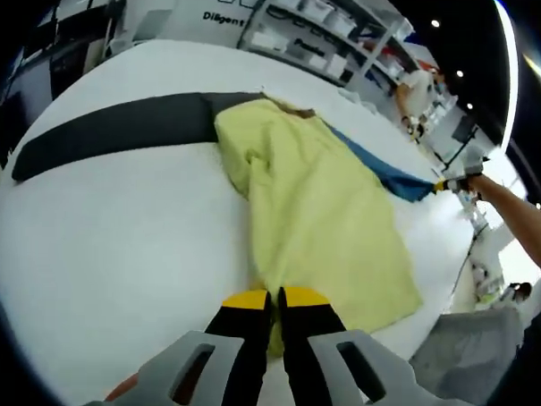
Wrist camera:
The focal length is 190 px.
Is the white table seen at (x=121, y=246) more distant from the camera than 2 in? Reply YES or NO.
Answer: YES
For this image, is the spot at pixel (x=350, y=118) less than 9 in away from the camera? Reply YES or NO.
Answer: NO
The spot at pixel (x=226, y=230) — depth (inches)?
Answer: Approximately 6.2 in
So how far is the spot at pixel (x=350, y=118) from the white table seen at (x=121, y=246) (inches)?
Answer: Approximately 26.6 in
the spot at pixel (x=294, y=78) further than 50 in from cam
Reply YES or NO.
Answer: NO
